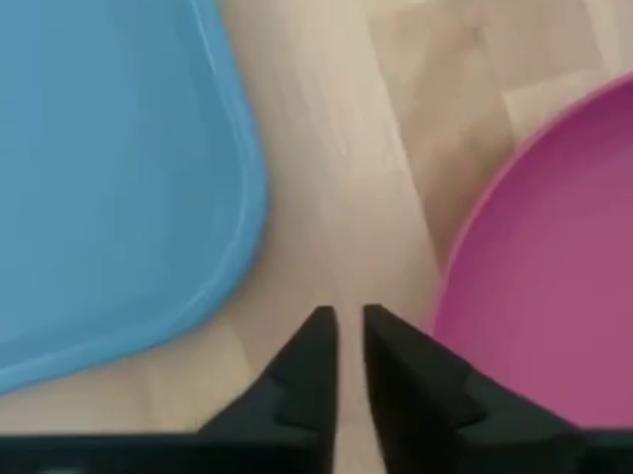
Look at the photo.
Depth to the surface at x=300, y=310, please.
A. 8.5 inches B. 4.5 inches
A
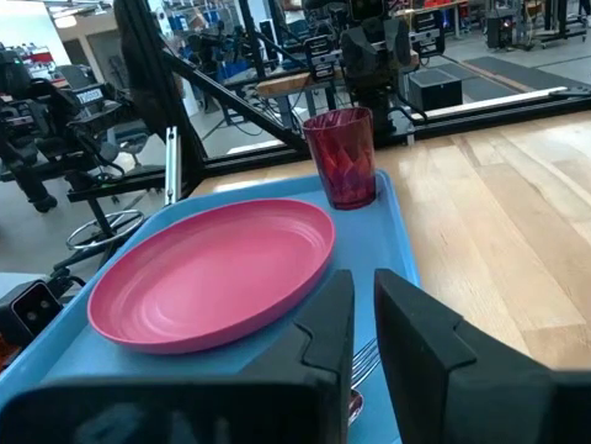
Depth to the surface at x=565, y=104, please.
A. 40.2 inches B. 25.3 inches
B
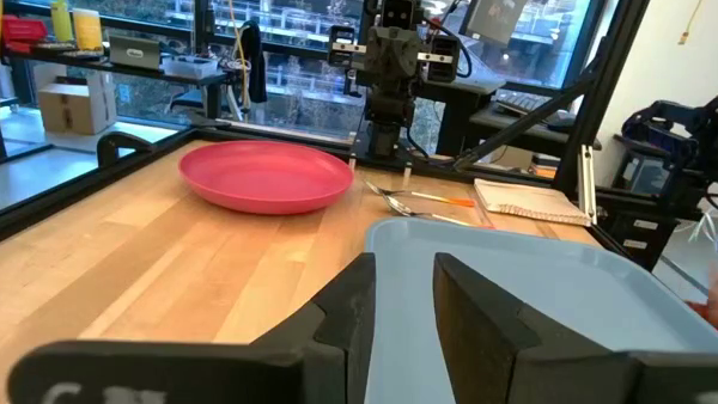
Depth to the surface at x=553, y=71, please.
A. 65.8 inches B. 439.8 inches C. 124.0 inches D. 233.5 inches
C
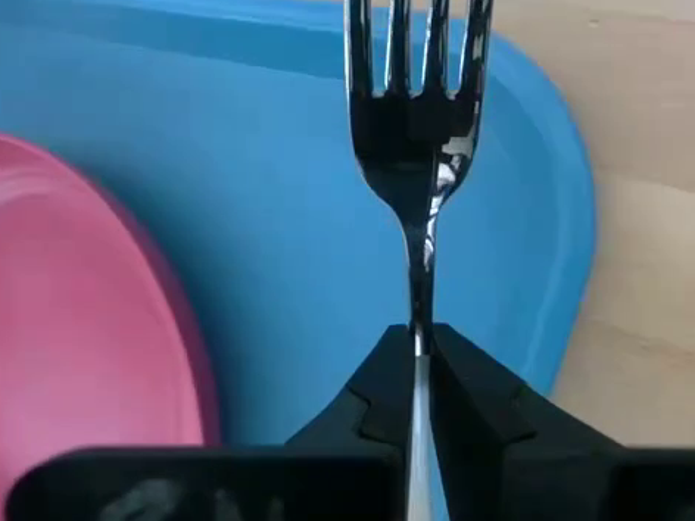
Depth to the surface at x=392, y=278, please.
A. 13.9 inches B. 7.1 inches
B
